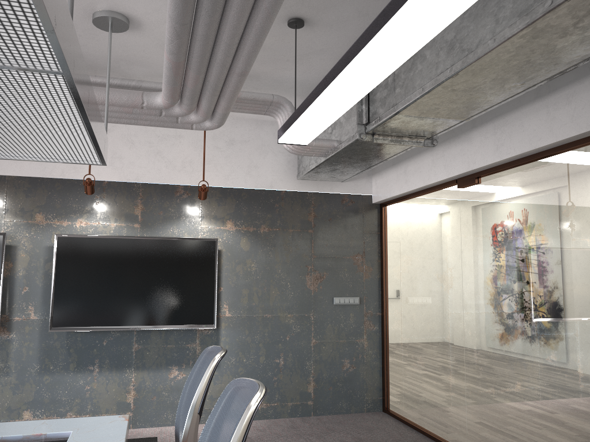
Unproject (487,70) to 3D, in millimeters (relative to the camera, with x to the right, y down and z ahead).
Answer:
(1060, -829, 2811)

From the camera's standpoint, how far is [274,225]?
5815 mm

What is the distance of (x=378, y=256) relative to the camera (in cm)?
613

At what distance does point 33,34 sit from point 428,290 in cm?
427

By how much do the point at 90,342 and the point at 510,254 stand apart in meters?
4.04

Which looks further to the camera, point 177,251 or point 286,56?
point 177,251

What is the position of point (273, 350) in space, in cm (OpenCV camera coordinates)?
(-24, 143, 566)

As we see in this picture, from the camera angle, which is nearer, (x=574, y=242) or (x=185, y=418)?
(x=185, y=418)

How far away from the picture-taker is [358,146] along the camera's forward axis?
14.6 feet

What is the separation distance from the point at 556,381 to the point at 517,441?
66cm

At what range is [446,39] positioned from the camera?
2968mm

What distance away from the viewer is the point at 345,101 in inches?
105

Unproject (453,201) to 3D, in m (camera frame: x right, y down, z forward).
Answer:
(1.47, -0.18, 4.74)

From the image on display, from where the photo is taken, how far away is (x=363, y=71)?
7.46 ft

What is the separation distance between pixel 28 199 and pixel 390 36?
445 cm

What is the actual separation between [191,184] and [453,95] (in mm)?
3238

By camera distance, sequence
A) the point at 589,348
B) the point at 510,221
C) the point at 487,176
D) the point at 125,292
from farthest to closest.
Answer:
the point at 125,292
the point at 487,176
the point at 510,221
the point at 589,348

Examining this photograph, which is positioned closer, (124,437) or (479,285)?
(124,437)

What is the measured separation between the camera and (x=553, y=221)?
354cm

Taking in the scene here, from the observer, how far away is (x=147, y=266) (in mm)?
5274

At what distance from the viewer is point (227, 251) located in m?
5.64

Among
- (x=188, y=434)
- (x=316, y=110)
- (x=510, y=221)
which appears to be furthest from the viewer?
(x=510, y=221)

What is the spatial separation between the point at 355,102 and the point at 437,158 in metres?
2.36
